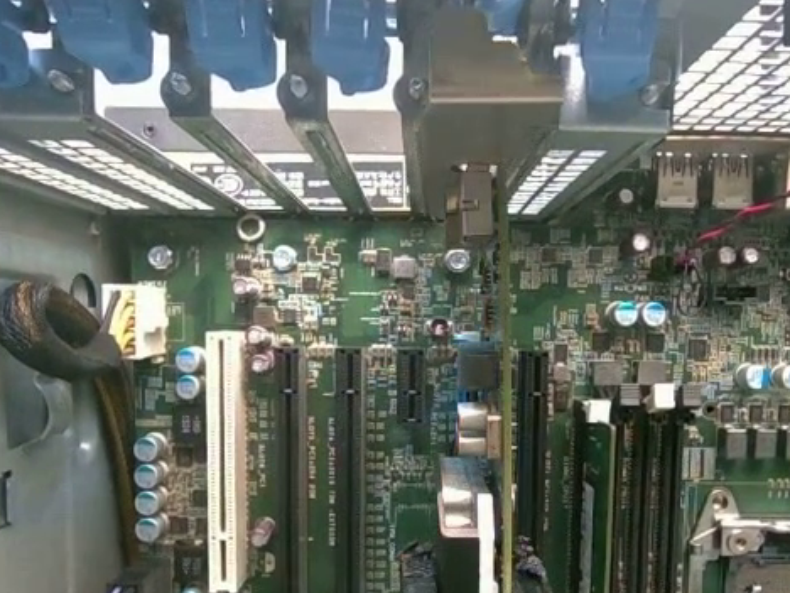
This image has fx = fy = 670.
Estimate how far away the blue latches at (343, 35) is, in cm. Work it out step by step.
Real span ~ 1.1 cm
Opposite edges: (312, 36), (385, 34)
Span in pixels = sqrt((385 - 312)**2 + (36 - 34)**2) = 73 px
Depth = focal length * real span / span in pixels = 670 * 1.1 / 73 = 10.1 cm
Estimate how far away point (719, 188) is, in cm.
20.9
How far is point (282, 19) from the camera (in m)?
0.108
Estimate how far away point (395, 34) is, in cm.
11.0
